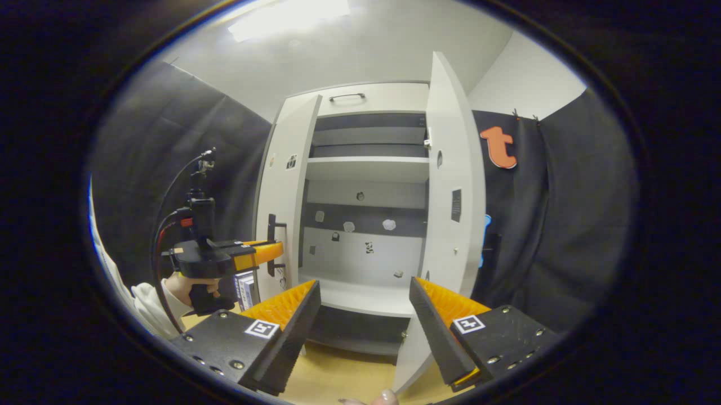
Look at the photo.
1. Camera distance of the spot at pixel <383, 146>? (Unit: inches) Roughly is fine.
30
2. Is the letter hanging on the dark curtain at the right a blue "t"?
No, the letter "t" there is orange-red.
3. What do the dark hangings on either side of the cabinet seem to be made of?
They seem to be made of black fabric.
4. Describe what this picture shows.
A wide fisheye view shows a gripper's jaws in front of an open, empty-looking white cabinet, with another hand-held gripper at the left and dark curtains on both sides.
